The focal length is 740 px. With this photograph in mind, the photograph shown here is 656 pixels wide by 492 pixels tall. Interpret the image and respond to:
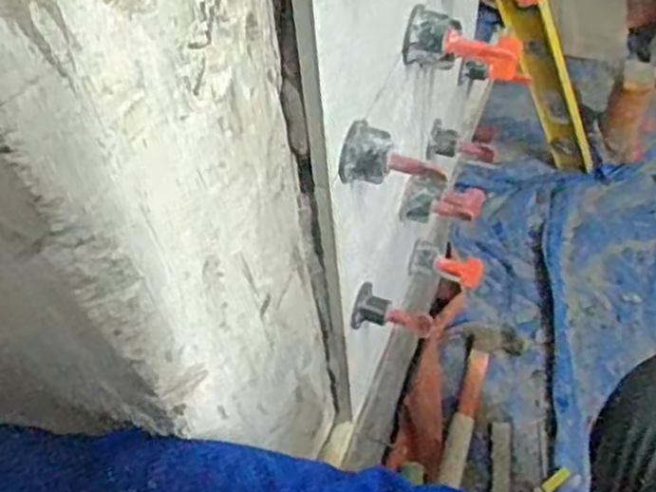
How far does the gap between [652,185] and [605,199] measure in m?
0.097

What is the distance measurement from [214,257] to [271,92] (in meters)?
0.070

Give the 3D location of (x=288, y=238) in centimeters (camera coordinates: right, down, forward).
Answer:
(-2.0, -0.4, 37.3)

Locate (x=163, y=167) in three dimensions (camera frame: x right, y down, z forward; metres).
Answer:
(-0.052, -0.025, 0.236)

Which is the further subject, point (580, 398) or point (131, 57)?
point (580, 398)

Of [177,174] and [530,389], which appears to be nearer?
[177,174]

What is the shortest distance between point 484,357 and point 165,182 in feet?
2.859

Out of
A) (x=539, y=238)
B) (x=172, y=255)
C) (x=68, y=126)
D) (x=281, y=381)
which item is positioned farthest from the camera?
(x=539, y=238)

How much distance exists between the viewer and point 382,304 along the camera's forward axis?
1.598 feet

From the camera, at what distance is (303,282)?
16.48 inches

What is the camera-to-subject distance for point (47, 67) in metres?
0.173

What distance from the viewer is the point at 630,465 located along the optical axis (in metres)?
0.566

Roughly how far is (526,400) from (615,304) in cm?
22.2

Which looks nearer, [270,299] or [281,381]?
[270,299]

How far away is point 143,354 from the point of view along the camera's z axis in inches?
10.47

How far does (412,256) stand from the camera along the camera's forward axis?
25.25 inches

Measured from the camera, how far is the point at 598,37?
1351 mm

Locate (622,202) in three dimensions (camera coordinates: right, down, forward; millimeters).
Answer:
(487, -71, 1213)

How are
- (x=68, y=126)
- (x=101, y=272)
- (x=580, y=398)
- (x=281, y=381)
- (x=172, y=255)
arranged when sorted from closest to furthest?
(x=68, y=126)
(x=101, y=272)
(x=172, y=255)
(x=281, y=381)
(x=580, y=398)

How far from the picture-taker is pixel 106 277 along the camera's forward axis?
0.230 metres

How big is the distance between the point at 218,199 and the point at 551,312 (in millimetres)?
907

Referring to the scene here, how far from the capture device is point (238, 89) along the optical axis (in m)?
0.271

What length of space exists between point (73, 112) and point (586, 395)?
971mm
